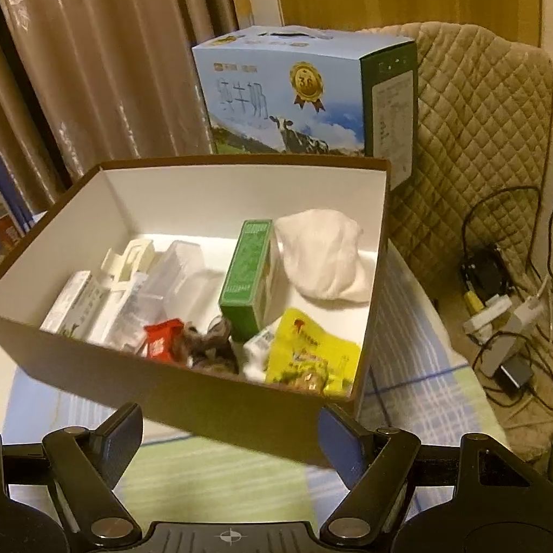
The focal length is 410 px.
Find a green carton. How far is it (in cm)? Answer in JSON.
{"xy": [244, 300], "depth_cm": 34.0}
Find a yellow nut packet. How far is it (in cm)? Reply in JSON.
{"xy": [307, 359], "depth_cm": 33.8}
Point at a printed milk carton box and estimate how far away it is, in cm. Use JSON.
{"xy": [292, 87], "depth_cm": 40.3}
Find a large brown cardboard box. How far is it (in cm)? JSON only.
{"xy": [199, 199], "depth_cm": 45.2}
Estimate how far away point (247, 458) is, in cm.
30.9
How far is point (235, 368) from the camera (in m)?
0.348
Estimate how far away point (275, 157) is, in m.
0.375
